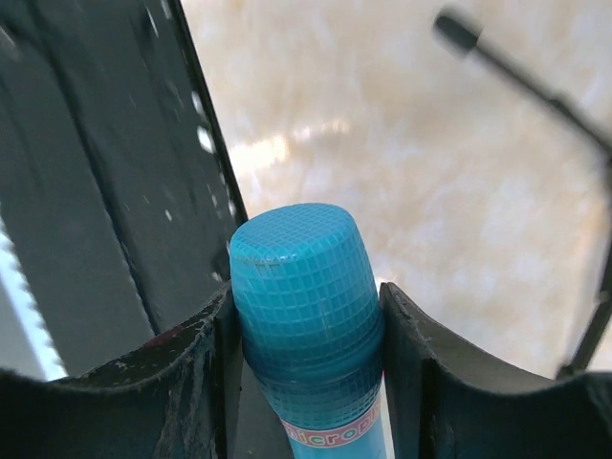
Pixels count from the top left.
Tell me the distance from the viewpoint to the spot at [492, 415]. Answer in cm.
5.0

I want to know how far the spot at [205, 115] is from the camera. Answer in cm.
20.6

What's the distance to the spot at [316, 104] from the camera position, in cm?
20.4

What's the spatial distance between the spot at [602, 171] and the spot at [364, 200], in cm?
12.5

Find the real distance, not the image one, between the spot at [316, 104] and the spot at [205, 115]. Answer in cm.
5.5

